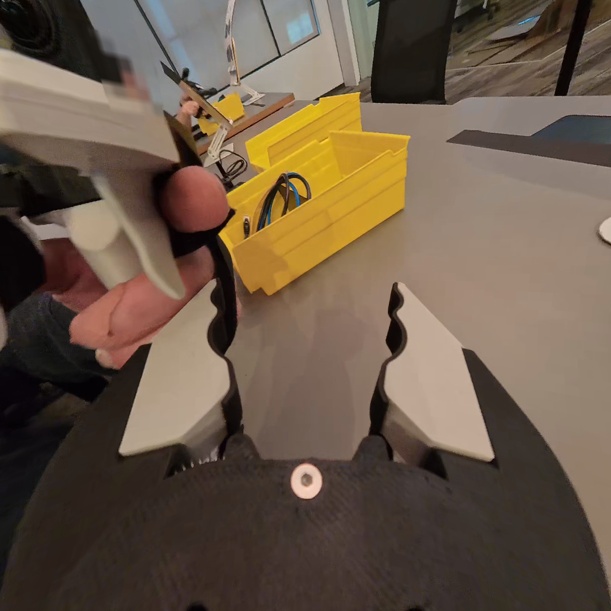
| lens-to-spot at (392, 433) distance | 0.071 meters. |
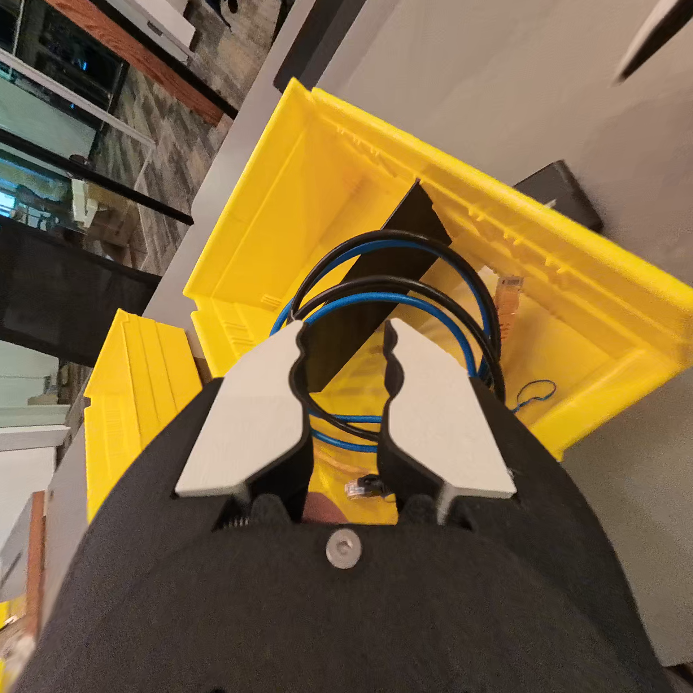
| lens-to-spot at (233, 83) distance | 2.184 meters. |
